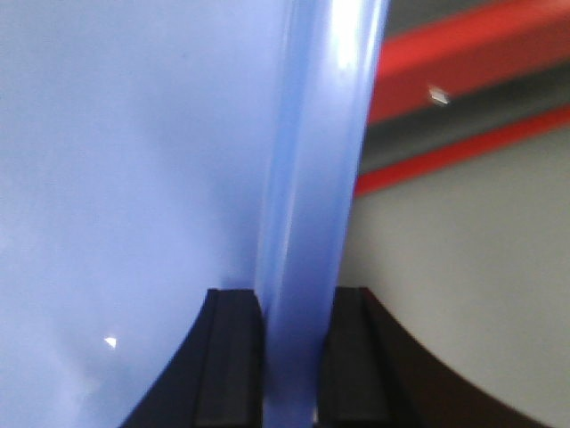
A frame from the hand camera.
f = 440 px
Q1. Out of point (118, 75) and point (69, 364), which is closer in?
A1. point (118, 75)

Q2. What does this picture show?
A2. A blurry close-up of a large pale blue item with a curved edge between dark gripper tips, with red strips and a grey surface behind it.

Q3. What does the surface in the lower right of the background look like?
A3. A plain, blurry grey surface

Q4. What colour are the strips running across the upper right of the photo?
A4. Red

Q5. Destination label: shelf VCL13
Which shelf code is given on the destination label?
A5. VCL13

